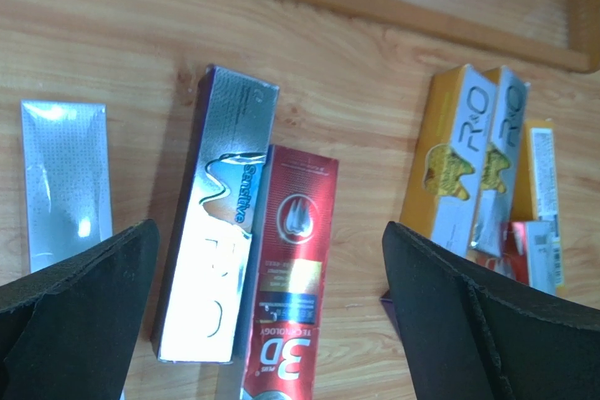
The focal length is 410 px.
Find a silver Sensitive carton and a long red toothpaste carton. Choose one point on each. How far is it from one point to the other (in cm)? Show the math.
Silver Sensitive carton: at (237, 98), depth ≈ 26.8 cm
Long red toothpaste carton: at (270, 374), depth ≈ 26.6 cm
Gap across the image ≈ 18.4 cm
Depth gap = 26.8 - 26.6 = 0.2 cm
Total distance = √(gap across the image² + depth gap²) = √(18.4² + 0.2²) = 18.4 cm
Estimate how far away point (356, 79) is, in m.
0.365
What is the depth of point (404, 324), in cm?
12.5
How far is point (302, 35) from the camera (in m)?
0.342
